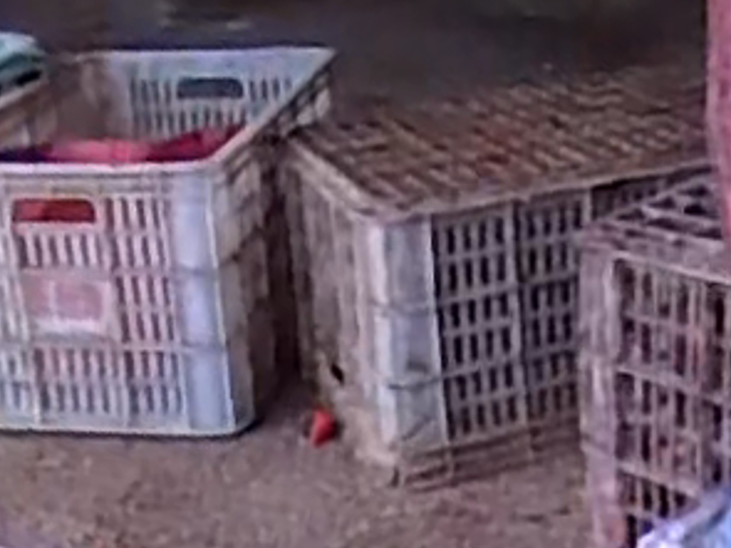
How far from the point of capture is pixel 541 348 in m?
1.423

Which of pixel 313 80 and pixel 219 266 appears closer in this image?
pixel 219 266

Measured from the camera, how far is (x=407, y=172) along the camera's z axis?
4.674 feet

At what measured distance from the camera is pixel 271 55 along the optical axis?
1.934 metres

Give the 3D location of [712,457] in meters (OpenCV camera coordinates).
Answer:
(0.257, 0.135, 1.107)

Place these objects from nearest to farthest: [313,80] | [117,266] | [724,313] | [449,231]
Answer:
[724,313]
[449,231]
[117,266]
[313,80]

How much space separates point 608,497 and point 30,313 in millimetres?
664

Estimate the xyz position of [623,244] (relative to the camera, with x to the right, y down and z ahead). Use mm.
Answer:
(194, -22, 1122)

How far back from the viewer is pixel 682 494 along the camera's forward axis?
1.134 meters

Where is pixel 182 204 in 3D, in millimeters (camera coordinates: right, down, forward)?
(-181, -69, 1470)

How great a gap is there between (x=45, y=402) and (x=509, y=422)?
0.500 m

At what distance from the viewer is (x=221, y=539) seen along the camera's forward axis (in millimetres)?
1365

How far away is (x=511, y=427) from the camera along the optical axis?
1.429 meters

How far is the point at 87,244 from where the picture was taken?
4.957 feet

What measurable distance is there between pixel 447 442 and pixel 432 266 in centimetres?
17.2

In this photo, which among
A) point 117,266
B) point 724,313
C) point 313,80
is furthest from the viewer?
point 313,80

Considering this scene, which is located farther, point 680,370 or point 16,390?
point 16,390

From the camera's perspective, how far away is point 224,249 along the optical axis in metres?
1.501

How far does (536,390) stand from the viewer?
4.701 ft

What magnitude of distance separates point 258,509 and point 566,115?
0.516m

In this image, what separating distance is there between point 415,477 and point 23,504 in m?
0.386

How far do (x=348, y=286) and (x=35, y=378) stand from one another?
0.363 m

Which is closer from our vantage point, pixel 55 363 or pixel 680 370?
pixel 680 370
